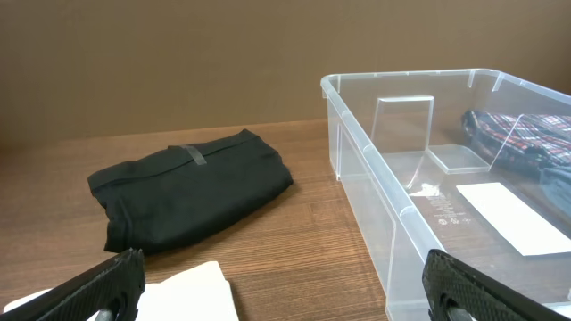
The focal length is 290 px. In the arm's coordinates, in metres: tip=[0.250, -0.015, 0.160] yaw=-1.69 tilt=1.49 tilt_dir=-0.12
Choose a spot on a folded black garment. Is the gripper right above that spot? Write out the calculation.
Folded black garment: pixel (186, 189)
Spot straight below the gripper: below the picture
Error right in the picture ≈ -0.127 m
Error up in the picture ≈ 0.227 m
Picture right, in the arm's axes = (cos(yaw), sin(yaw)) = (cos(-1.69), sin(-1.69)) = (-0.119, -0.993)
Picture up, in the arm's axes = (-sin(yaw), cos(yaw)) = (0.993, -0.119)
Move = error right · picture right + error up · picture up = -0.127 · (-0.119, -0.993) + 0.227 · (0.993, -0.119) = (0.241, 0.099) m
Goal = tip + move = (0.250, -0.015) + (0.241, 0.099) = (0.491, 0.084) m
Length of the move = √(0.241² + 0.099²) = 0.261 m
Lined up (within 0.02 m)? 0.261 ≥ 0.02, so no
